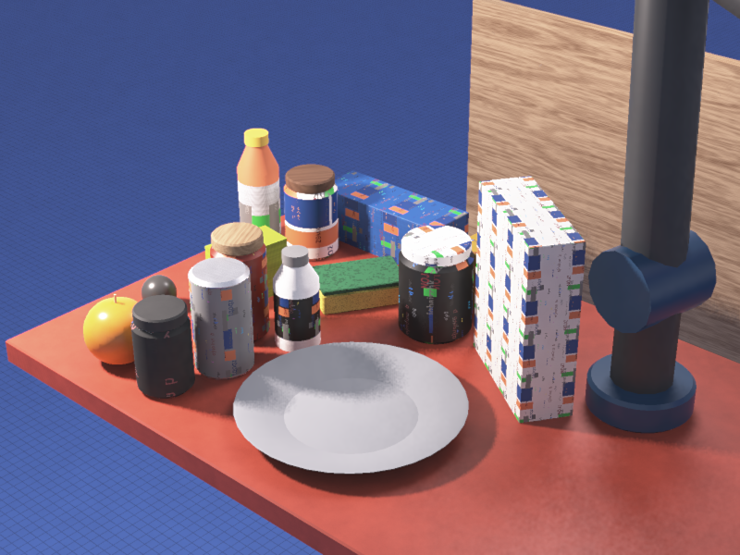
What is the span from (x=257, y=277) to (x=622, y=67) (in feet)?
2.201

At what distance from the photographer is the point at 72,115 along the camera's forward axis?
13.804ft

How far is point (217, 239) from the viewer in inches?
60.08

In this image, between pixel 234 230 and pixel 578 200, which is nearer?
pixel 234 230

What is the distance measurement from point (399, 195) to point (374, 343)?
0.291 metres

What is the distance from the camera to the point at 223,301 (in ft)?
4.791

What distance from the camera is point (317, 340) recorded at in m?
1.570

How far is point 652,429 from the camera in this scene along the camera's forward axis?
4.631 ft

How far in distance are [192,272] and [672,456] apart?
0.536 m

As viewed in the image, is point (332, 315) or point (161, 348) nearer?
point (161, 348)

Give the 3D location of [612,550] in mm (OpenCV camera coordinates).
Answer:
(222, 250, 1256)

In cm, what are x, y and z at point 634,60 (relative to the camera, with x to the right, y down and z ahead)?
(24.7, -20.3, 128.5)

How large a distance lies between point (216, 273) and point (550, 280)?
360 millimetres

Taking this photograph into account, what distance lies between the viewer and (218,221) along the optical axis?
3554 mm

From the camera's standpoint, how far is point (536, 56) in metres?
2.009

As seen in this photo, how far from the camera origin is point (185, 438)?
55.66 inches

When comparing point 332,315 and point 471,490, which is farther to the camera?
point 332,315

